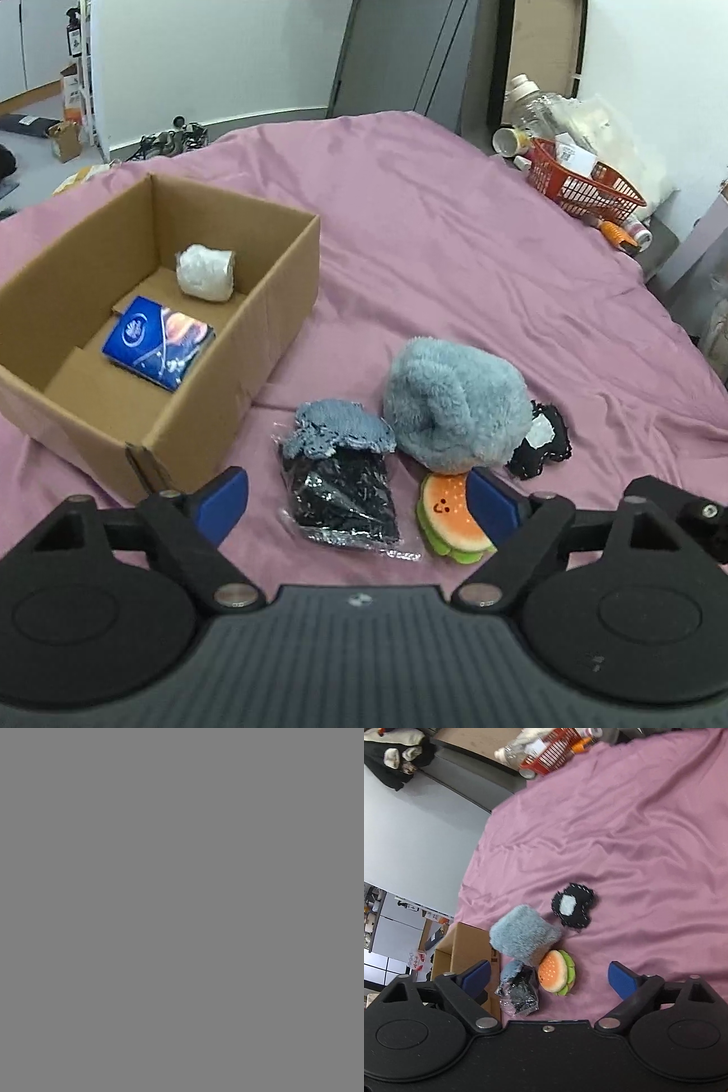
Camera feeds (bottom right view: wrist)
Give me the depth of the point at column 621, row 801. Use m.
0.267
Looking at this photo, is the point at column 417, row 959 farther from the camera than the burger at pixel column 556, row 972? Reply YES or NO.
YES.
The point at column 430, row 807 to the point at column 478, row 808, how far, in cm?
40.5
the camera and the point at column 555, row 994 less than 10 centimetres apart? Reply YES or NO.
NO.
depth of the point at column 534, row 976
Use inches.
11.0
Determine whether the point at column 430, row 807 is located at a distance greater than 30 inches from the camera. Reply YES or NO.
YES.
